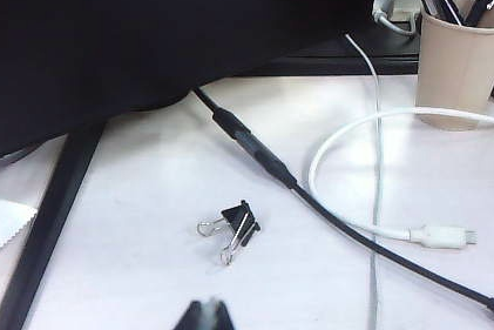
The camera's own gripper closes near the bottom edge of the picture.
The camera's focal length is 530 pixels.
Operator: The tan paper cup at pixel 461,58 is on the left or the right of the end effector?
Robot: Right.
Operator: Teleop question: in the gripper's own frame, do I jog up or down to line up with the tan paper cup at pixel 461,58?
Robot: Down.
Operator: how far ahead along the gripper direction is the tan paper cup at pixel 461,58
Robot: Around 30.9 centimetres.
